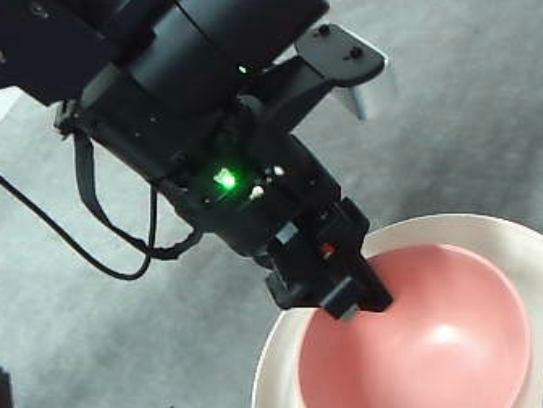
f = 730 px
<question>How far off is the bowl seen at (411, 378) from the spot at pixel (146, 146)? Answer in cm. Return JSON.</question>
<answer>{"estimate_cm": 20.2}</answer>
<question>Compute the depth of the bowl seen at (411, 378) in camera coordinates. Answer in cm. Return JSON.</question>
<answer>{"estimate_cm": 40.2}</answer>
<question>Distance between the spot at pixel (185, 344) and the spot at pixel (248, 394) please
Answer in cm. Return JSON.</question>
<answer>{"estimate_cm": 7.4}</answer>
<question>How far away does the spot at pixel (412, 352) sit from the point where this was shot? Answer in cm. Return JSON.</question>
<answer>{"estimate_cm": 41.0}</answer>
<question>How long would a straight line from the spot at pixel (81, 347) to the spot at pixel (412, 352) be? Answer in cm. Return JSON.</question>
<answer>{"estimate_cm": 28.0}</answer>
<question>Estimate the depth separation of the spot at pixel (34, 258) relative to the spot at pixel (185, 344). Answer in cm. Return JSON.</question>
<answer>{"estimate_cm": 16.1}</answer>
